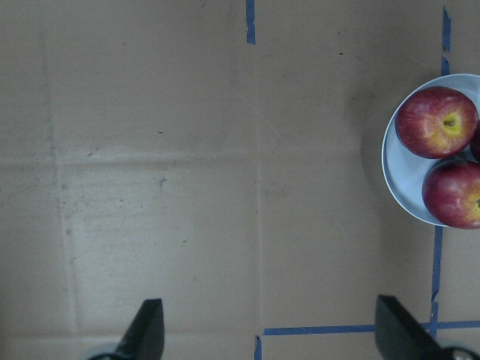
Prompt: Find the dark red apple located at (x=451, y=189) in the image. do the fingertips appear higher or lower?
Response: lower

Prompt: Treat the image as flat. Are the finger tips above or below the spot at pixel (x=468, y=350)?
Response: above

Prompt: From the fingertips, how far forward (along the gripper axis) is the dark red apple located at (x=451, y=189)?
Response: approx. 22.8 cm

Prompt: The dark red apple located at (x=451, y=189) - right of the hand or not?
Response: yes

